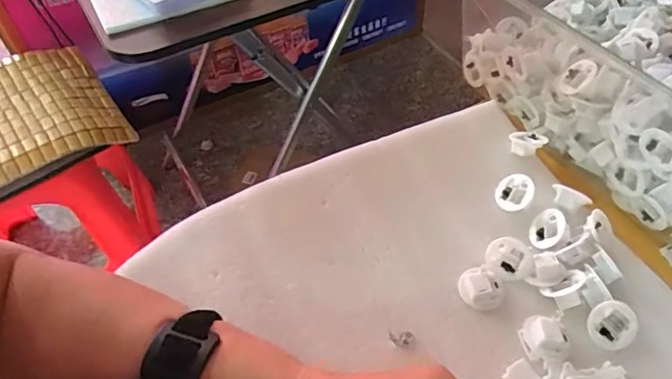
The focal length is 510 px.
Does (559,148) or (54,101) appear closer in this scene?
(559,148)

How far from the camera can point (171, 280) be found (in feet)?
1.305

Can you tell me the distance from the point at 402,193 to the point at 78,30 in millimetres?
1045

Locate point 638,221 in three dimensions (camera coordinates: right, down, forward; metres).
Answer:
(0.249, 0.026, 0.405)

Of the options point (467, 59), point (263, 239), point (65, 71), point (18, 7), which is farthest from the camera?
point (18, 7)

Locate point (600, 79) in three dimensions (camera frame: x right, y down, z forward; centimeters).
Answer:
(20.9, -8.6, 38.2)

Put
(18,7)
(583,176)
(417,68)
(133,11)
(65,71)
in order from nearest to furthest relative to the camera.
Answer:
1. (583,176)
2. (133,11)
3. (65,71)
4. (18,7)
5. (417,68)

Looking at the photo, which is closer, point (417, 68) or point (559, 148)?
point (559, 148)

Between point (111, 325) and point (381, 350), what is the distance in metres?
0.172

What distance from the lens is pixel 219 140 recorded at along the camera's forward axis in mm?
1517

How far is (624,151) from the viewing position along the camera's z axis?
15.04 inches

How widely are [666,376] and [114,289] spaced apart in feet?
1.201

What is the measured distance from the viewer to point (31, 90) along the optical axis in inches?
36.45

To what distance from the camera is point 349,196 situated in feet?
1.369

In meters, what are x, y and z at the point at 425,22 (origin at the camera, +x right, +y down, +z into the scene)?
(0.346, -0.641, 1.883)

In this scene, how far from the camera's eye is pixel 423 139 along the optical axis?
0.448 metres

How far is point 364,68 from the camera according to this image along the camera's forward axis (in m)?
1.653

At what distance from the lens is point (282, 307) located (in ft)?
1.222

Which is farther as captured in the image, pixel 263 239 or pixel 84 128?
pixel 84 128

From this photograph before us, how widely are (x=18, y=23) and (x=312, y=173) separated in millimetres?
1080

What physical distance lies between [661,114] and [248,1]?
0.527 m

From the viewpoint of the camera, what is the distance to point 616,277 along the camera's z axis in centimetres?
35.9

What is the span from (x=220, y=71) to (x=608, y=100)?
49.82 inches
